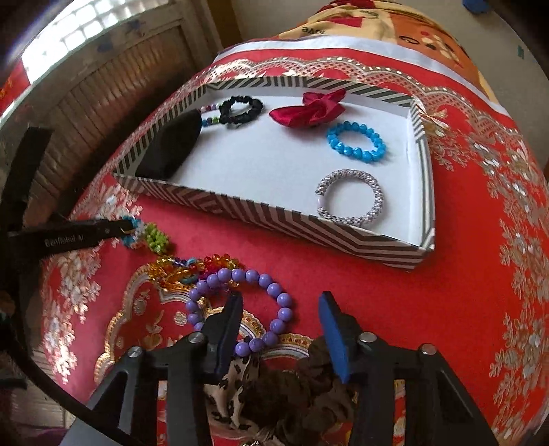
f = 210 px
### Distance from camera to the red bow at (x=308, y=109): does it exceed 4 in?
Yes.

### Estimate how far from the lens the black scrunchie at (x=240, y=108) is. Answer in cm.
Approx. 26.4 cm.

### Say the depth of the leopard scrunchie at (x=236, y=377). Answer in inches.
Approx. 4.2 in.

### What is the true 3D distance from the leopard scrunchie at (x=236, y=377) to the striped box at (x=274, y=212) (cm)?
Approx. 10.4 cm.

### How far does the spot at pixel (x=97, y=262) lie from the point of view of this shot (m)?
Approx. 0.185 m.

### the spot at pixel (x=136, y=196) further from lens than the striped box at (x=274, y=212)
Yes.

